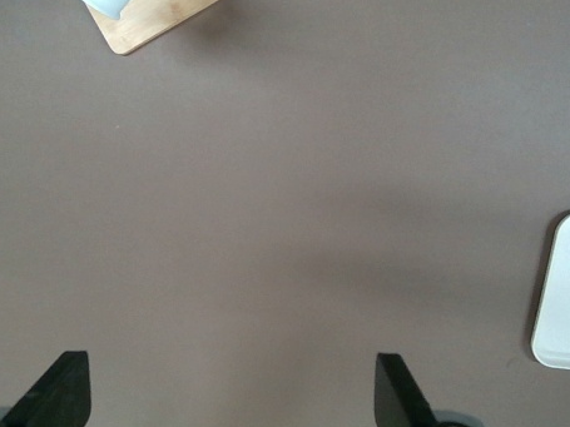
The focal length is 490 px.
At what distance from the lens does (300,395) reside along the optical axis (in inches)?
27.57

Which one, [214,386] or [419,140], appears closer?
[419,140]

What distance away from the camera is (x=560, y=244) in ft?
2.156

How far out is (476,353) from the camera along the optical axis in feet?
2.268

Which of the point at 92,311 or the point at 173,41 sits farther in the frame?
the point at 92,311

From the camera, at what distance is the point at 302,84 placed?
24.09 inches

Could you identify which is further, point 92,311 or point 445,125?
point 92,311

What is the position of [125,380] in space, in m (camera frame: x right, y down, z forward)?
(-0.228, 0.238, 0.691)

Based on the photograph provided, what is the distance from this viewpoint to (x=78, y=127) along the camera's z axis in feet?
2.025

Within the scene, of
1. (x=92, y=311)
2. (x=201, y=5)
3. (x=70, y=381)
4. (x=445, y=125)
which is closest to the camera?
(x=70, y=381)

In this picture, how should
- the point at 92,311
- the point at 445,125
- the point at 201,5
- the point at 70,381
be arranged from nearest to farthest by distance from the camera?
the point at 70,381, the point at 201,5, the point at 445,125, the point at 92,311

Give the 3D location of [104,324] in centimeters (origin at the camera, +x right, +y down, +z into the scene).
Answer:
(-25.3, 15.6, 67.4)

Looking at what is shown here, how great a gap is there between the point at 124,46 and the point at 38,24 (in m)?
0.116

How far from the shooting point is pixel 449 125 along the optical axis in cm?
62.6

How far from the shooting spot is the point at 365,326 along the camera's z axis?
68.0cm

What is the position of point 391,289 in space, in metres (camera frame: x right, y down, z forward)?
(0.144, 0.103, 0.670)

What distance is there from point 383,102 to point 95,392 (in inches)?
22.44

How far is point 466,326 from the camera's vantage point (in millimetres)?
683

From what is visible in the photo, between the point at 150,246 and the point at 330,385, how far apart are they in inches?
12.53

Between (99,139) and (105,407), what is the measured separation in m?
0.387

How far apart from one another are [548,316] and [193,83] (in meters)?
0.567

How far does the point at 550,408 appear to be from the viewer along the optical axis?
71.0 centimetres

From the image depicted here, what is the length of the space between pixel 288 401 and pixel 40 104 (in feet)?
1.736
